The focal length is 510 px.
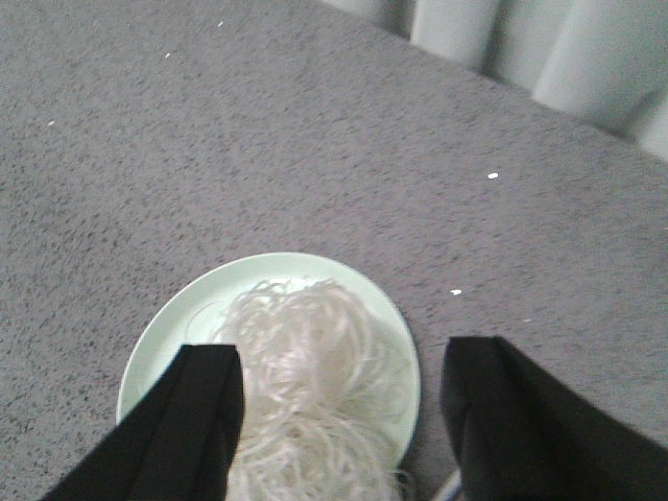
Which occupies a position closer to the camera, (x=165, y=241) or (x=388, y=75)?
(x=165, y=241)

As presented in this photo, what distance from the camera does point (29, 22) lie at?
0.571 meters

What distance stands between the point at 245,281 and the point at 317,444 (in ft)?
0.465

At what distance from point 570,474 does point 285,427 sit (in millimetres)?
206

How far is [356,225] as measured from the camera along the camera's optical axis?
1.316 ft

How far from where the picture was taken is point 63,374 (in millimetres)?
340

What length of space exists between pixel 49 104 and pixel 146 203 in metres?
0.170

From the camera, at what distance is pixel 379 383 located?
321 millimetres

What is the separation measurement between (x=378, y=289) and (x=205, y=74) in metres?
0.303

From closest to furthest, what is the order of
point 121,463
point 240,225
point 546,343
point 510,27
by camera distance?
point 121,463 → point 546,343 → point 240,225 → point 510,27

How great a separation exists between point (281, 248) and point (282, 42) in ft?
0.844

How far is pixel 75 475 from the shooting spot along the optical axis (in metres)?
0.072

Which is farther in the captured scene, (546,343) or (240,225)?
(240,225)

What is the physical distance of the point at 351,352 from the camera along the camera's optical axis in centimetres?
27.4

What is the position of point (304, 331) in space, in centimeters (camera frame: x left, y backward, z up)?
(1.4, -27.2, -4.9)

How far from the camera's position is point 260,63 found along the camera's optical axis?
520mm

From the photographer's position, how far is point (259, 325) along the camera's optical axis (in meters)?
0.285

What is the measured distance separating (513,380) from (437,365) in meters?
0.250

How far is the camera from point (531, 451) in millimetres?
79

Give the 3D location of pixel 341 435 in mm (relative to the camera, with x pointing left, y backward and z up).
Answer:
(-6, -263, -100)

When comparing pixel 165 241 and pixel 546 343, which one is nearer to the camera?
pixel 546 343

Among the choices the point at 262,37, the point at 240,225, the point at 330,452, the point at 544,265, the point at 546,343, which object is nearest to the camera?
the point at 330,452

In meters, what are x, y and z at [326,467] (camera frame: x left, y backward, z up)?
(0.002, -0.254, -0.112)
